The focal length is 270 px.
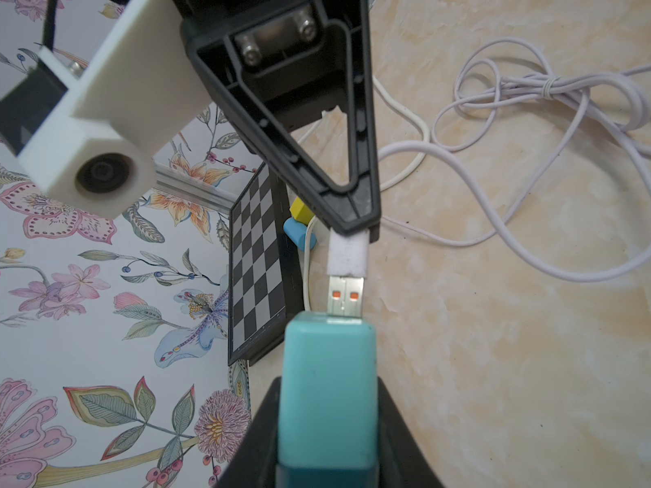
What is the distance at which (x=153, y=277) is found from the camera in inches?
19.29

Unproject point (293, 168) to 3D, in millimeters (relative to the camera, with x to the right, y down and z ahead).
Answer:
(-11, -24, 92)

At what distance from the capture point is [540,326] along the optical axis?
0.599ft

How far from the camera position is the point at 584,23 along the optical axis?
0.685 ft

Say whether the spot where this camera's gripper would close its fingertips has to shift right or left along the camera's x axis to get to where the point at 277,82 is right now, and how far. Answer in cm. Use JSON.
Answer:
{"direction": "left", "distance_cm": 1.9}

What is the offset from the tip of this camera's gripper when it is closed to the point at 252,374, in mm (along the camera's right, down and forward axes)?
(-115, 143, 340)

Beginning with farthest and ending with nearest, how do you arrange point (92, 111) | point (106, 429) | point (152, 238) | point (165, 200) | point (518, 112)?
1. point (165, 200)
2. point (152, 238)
3. point (106, 429)
4. point (518, 112)
5. point (92, 111)

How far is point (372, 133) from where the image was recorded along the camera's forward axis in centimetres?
9.0

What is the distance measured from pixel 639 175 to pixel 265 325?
1.231 ft

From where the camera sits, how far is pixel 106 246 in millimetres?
473

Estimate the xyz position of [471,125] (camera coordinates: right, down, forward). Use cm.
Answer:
(14.1, -10.7, 25.9)

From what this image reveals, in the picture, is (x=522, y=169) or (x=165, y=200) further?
(x=165, y=200)

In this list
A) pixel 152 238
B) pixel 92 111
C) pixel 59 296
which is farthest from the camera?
pixel 152 238

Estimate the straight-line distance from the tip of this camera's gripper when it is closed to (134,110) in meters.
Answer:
0.13

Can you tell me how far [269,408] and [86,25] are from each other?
0.64 metres

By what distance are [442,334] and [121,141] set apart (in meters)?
0.24

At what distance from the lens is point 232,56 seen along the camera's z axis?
8.6 centimetres

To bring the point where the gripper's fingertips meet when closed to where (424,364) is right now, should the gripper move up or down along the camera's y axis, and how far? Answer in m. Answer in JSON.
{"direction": "down", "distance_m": 0.047}

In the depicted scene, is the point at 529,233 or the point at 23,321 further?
the point at 23,321

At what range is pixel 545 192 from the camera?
0.20 metres

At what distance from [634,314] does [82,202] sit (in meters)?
0.28

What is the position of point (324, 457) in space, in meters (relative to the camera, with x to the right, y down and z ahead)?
(0.000, 0.046, 0.063)

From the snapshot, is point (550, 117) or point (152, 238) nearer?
point (550, 117)

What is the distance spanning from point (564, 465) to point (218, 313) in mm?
503

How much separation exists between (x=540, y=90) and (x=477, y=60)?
8.0cm

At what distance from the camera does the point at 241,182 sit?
71.2 cm

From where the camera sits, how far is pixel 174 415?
382 mm
